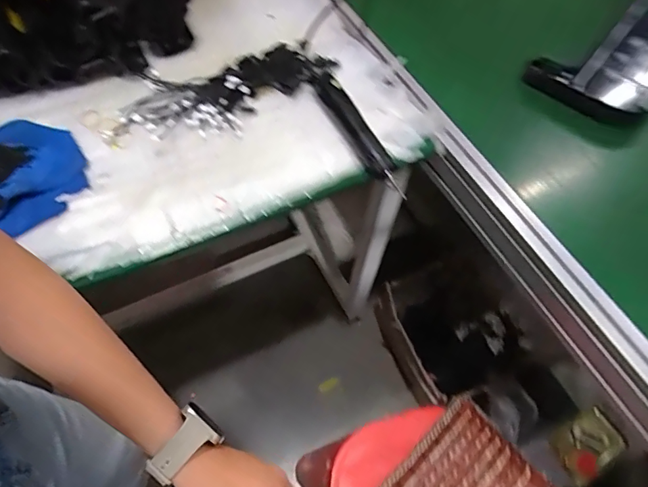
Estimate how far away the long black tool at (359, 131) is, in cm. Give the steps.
Edges: (318, 76), (387, 177)
Real size across the view ~ 18.1 cm
Size in the image = sqrt((387 - 318)**2 + (177 - 76)**2) = 122 px
Focal length ~ 470 px
Depth = focal length * real size / size in the image = 470 * 18.1 / 122 = 69.7 cm
